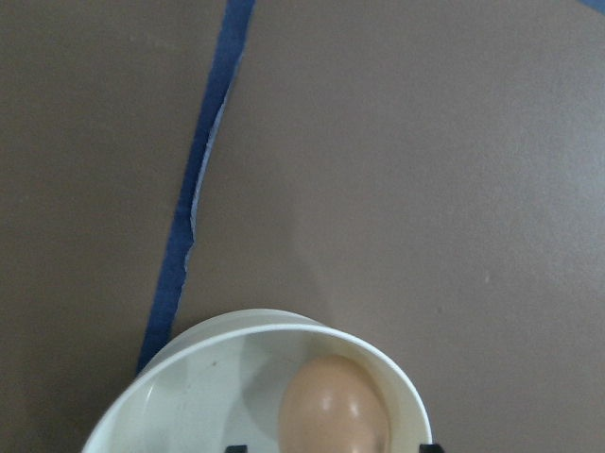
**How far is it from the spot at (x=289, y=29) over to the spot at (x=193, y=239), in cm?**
roughly 8 centimetres

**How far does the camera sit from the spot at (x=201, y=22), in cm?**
roughly 15 centimetres

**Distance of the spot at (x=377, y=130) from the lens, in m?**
roughly 0.17 metres

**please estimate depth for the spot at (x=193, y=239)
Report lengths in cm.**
roughly 16 centimetres

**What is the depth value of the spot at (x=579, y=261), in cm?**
roughly 21 centimetres

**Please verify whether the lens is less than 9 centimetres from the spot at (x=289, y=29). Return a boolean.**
false

